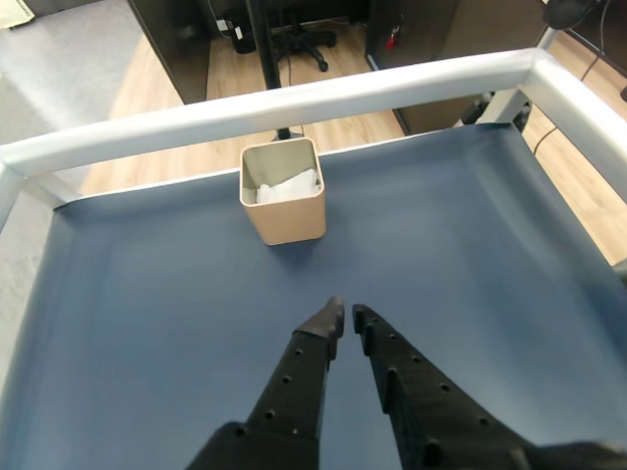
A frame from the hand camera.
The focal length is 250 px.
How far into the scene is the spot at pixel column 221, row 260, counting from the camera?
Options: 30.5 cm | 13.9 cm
30.5 cm
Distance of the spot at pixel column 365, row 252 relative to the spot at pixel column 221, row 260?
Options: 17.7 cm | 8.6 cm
17.7 cm
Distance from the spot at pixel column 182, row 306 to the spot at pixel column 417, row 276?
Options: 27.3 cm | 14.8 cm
27.3 cm
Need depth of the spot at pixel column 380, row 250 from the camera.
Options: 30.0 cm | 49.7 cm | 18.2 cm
30.0 cm
